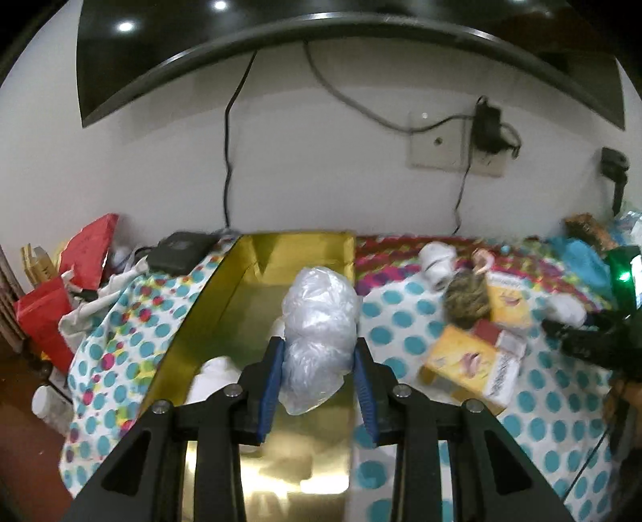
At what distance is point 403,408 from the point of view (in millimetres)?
65

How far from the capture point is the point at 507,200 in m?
0.32

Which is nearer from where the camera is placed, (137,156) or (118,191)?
(137,156)

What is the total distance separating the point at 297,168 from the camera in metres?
0.34

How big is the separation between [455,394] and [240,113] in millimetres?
428

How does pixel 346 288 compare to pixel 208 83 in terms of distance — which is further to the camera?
pixel 208 83

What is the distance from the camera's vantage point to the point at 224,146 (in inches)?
12.12

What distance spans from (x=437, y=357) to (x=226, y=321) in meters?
0.22

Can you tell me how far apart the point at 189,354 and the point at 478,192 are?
453 mm

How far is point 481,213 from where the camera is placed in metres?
0.34

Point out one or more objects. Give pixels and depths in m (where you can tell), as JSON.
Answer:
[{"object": "crumpled clear plastic bag", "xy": [319, 333]}, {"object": "open gold-lined box", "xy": [281, 442], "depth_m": 0.162}]

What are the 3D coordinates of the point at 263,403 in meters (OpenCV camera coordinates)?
(-0.017, 0.040, 0.069)

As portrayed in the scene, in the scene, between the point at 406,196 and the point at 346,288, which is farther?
the point at 406,196

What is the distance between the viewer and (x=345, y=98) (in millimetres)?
270

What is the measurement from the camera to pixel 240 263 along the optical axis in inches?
12.37

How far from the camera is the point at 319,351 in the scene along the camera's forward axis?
0.328 feet

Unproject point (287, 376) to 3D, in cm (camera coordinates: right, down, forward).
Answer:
(-1.3, 4.1, 9.8)

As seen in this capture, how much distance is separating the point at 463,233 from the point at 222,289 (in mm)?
389
